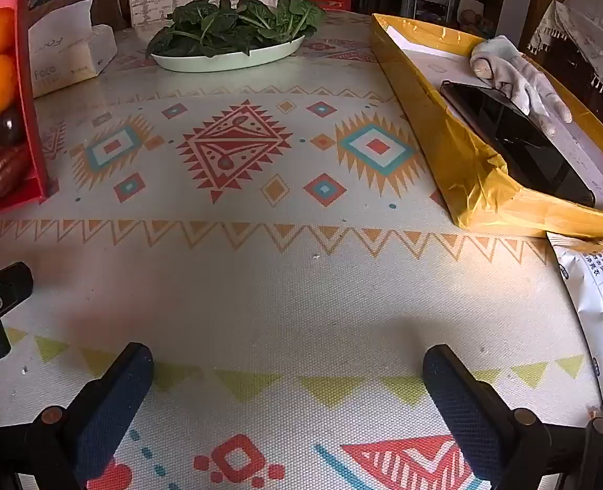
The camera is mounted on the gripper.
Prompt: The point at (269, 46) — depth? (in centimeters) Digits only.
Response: 26

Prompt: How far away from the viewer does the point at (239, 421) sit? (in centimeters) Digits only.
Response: 10

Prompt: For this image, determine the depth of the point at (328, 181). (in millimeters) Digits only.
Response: 173

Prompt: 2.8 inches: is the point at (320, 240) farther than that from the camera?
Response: Yes.

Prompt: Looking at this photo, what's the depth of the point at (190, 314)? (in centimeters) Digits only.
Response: 12

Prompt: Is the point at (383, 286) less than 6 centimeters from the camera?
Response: No.

